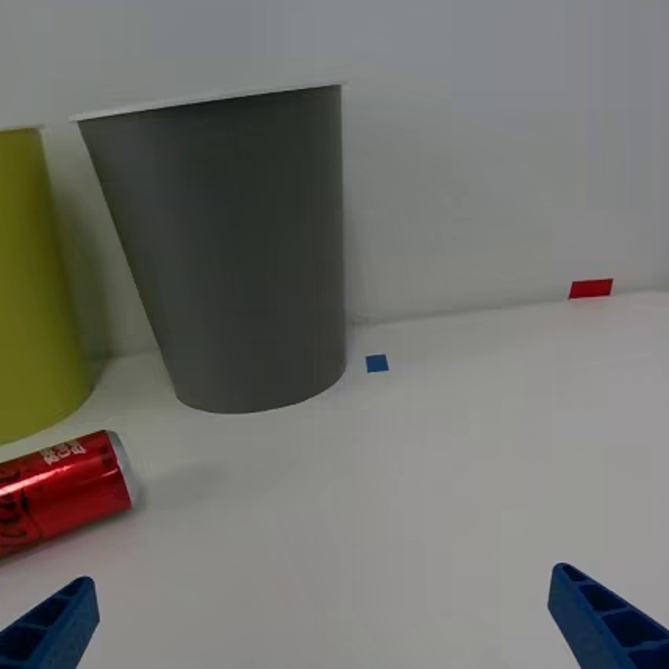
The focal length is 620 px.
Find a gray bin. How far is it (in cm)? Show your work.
Position in the image: (243, 246)
Endpoints: (207, 100), (245, 411)
Apparent size = √((245 − 207)² + (411 − 100)²) = 313 px
Physical size ≈ 22.5 cm
Depth = focal length × physical size ÷ apparent size = 620 × 22.5 ÷ 313 = 44.6 cm
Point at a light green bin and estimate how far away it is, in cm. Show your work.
Position in the image: (5, 286)
Endpoints: (21, 130), (21, 438)
Apparent size = 438 − 130 = 308 px
Physical size ≈ 23.6 cm
Depth = focal length × physical size ÷ apparent size = 620 × 23.6 ÷ 308 = 47.5 cm
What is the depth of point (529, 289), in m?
0.64
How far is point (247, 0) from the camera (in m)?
0.50
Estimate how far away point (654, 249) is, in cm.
62.1
